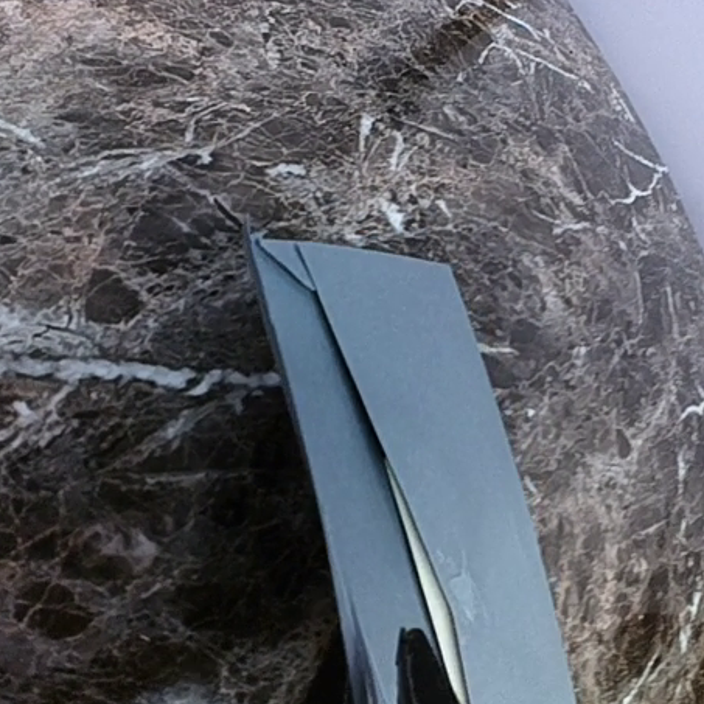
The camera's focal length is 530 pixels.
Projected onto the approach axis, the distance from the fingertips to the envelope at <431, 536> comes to 0.071 m.
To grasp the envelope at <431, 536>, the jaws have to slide right.
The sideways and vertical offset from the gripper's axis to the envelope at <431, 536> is 0.018 m to the right and 0.033 m down.
